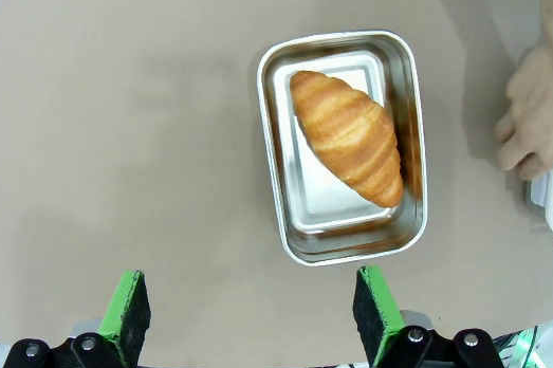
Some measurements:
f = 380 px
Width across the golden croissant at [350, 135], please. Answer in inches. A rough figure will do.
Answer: Around 3 inches across.
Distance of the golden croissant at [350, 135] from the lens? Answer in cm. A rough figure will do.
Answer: It's about 29 centimetres away.
